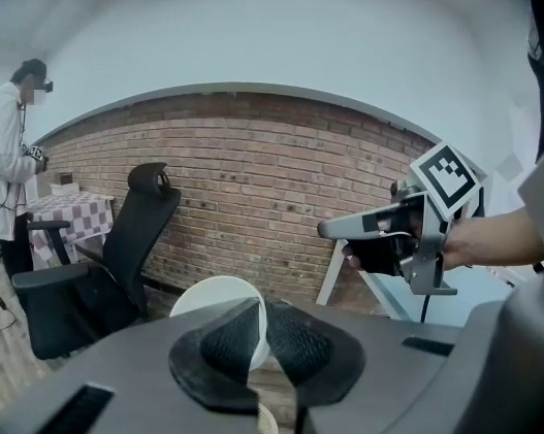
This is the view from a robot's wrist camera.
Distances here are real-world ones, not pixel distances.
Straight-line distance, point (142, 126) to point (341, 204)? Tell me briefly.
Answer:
roughly 1.342 m
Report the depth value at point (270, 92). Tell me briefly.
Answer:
The depth is 0.657 m.
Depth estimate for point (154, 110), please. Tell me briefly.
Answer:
About 0.721 m from the camera.
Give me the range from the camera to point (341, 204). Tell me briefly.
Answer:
The camera is 0.849 m from point (341, 204).
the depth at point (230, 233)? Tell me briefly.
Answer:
About 0.908 m from the camera.
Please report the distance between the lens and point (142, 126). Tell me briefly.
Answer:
About 0.745 m.
